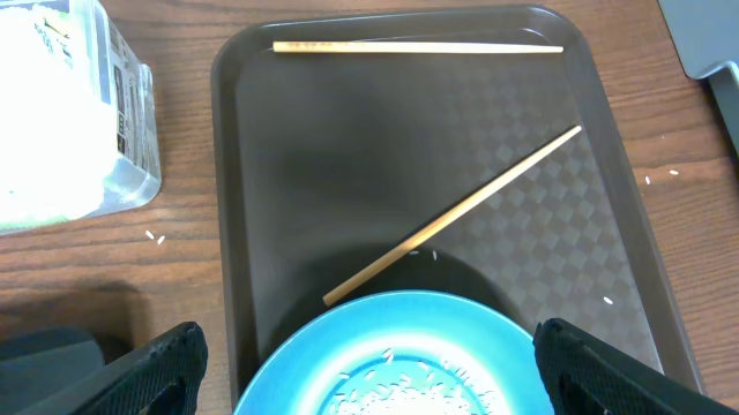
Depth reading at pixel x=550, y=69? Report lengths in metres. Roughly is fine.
0.31

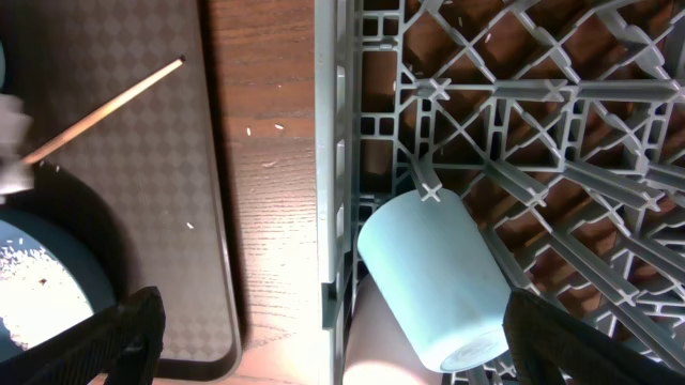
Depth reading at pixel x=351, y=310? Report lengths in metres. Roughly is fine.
0.26

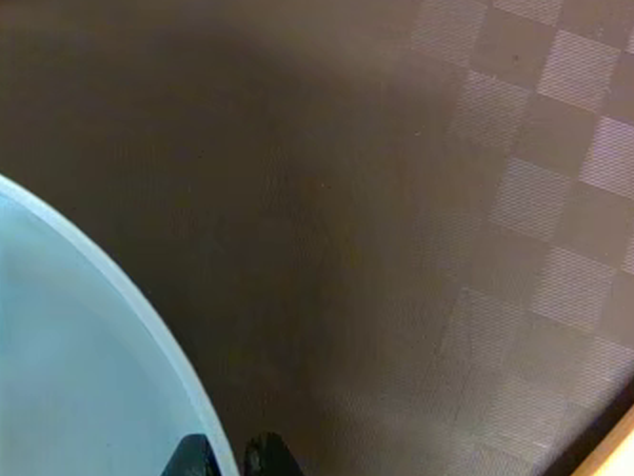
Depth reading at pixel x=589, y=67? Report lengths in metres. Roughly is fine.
0.12

